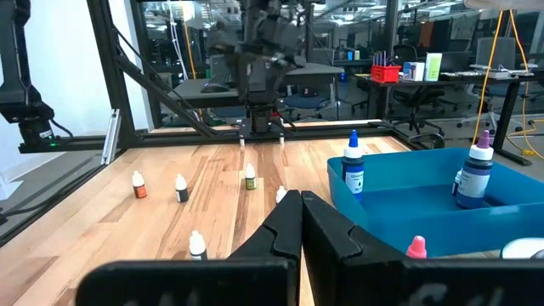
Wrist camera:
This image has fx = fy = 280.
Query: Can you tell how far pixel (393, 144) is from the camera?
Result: 0.70 metres.
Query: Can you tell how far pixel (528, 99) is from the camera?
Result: 3.56 metres.
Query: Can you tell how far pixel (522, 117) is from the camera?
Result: 3.58 metres.
